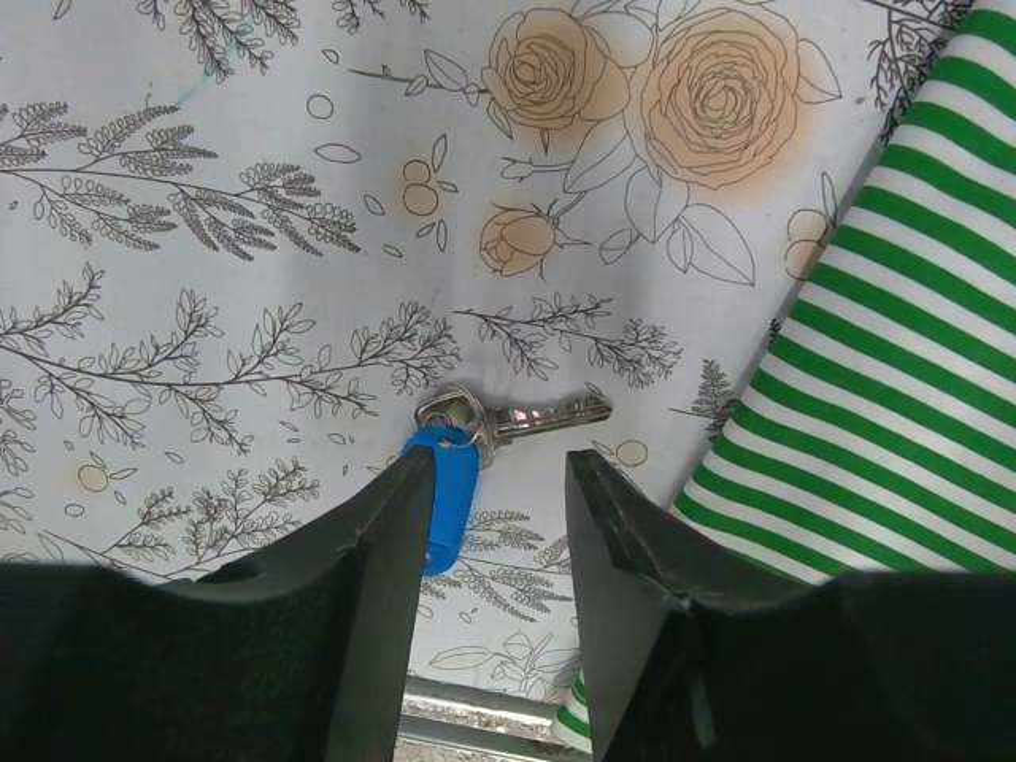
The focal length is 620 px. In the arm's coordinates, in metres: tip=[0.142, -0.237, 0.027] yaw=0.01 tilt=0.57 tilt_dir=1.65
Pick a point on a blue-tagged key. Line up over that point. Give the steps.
Blue-tagged key: at (464, 432)
Where the gripper would land: (500, 433)
Error right in the image ≈ -0.010 m
Error up in the image ≈ 0.000 m
Image right, in the arm's axes = (cos(yaw), sin(yaw)) = (cos(0.01), sin(0.01)) = (1.000, 0.010)
Image up, in the arm's axes = (-sin(yaw), cos(yaw)) = (-0.010, 1.000)
Move = error right · image right + error up · image up = -0.010 · (1.000, 0.010) + 0.000 · (-0.010, 1.000) = (-0.010, 0.000) m
New position = tip + move = (0.142, -0.237) + (-0.010, 0.000) = (0.132, -0.237) m
Distance to move = √((-0.010)² + 0.000²) = 0.010 m
Already lined up (within 0.02 m)? 0.010 < 0.02, so yes
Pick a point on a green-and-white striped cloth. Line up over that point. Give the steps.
Green-and-white striped cloth: at (865, 451)
Where the gripper would land: (500, 433)
Error right in the image ≈ 0.096 m
Error up in the image ≈ 0.000 m
Image right, in the arm's axes = (cos(yaw), sin(yaw)) = (cos(0.01), sin(0.01)) = (1.000, 0.010)
Image up, in the arm's axes = (-sin(yaw), cos(yaw)) = (-0.010, 1.000)
Move = error right · image right + error up · image up = 0.096 · (1.000, 0.010) + 0.000 · (-0.010, 1.000) = (0.096, 0.001) m
New position = tip + move = (0.142, -0.237) + (0.096, 0.001) = (0.238, -0.236) m
Distance to move = √(0.096² + 0.001²) = 0.096 m
Already lined up (within 0.02 m)? 0.096 ≥ 0.02, so no
